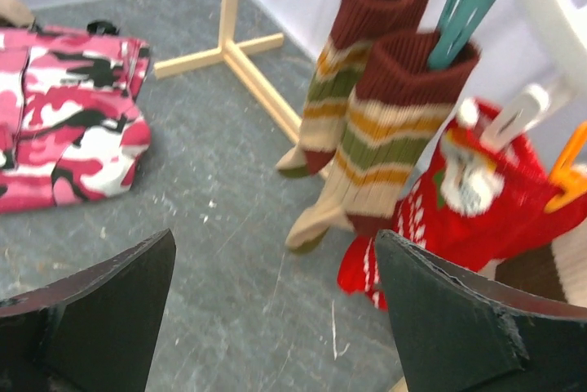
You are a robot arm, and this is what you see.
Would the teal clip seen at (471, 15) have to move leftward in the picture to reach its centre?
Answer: yes
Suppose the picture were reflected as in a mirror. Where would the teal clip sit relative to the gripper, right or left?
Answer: left
